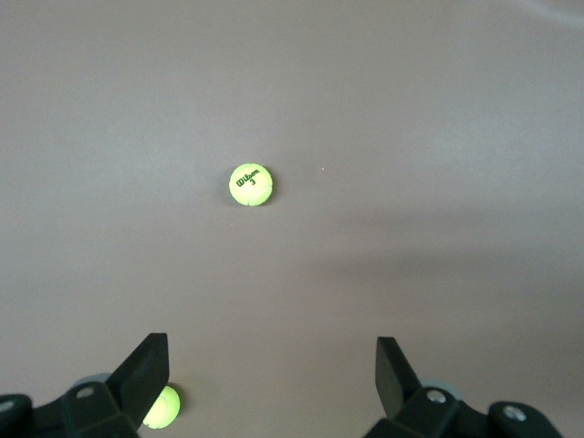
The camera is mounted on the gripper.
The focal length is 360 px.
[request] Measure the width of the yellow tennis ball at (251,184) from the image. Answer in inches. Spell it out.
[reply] Three inches
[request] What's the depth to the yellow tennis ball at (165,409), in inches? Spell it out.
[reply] Twenty-four inches
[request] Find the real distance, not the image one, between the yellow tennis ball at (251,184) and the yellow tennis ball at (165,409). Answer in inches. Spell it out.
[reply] Sixteen inches
